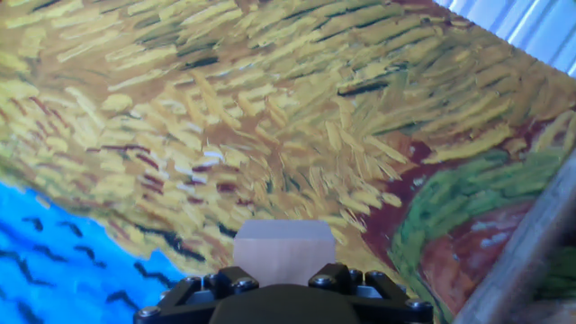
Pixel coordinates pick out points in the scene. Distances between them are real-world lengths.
the point at (106, 208) → the point at (321, 161) length - 0.27 m
the point at (79, 205) camera range - 0.51 m
camera range to the point at (106, 208) - 0.51 m
